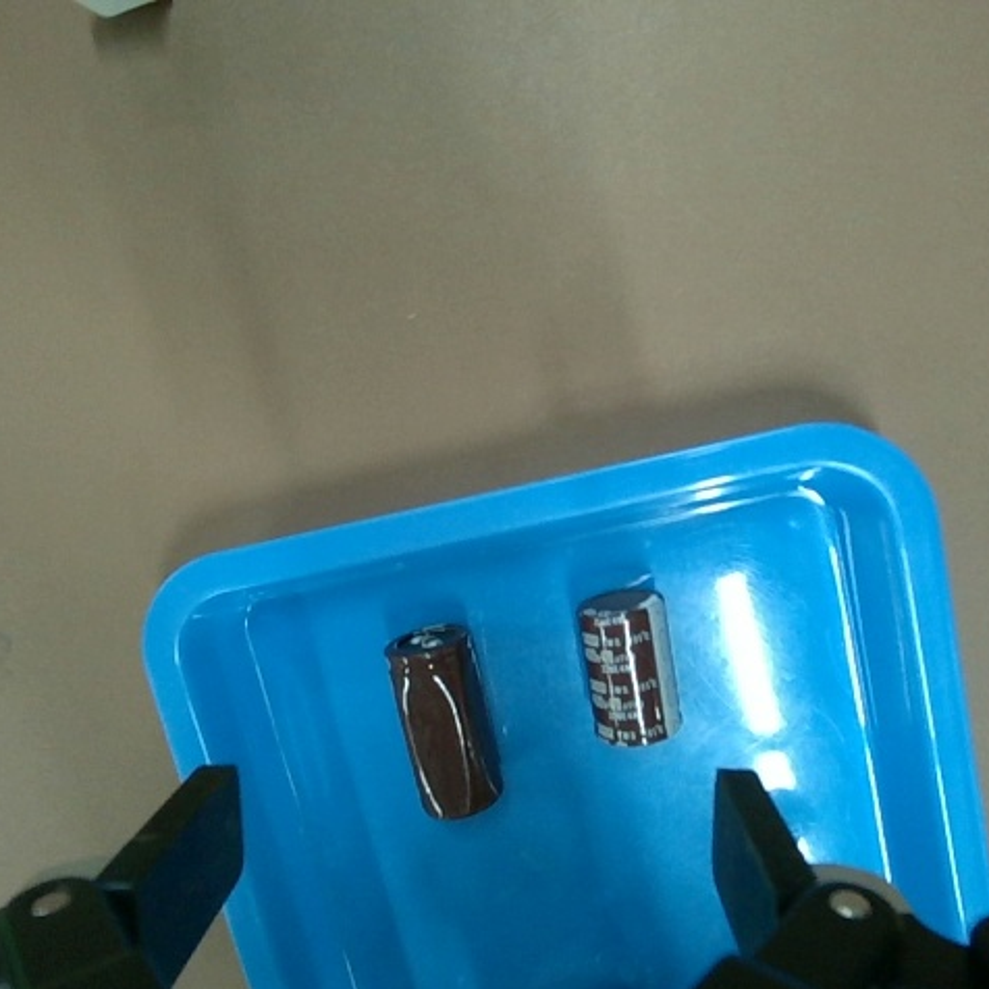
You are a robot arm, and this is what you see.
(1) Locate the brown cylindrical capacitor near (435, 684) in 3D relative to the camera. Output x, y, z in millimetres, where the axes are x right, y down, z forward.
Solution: (-31, 59, 270)
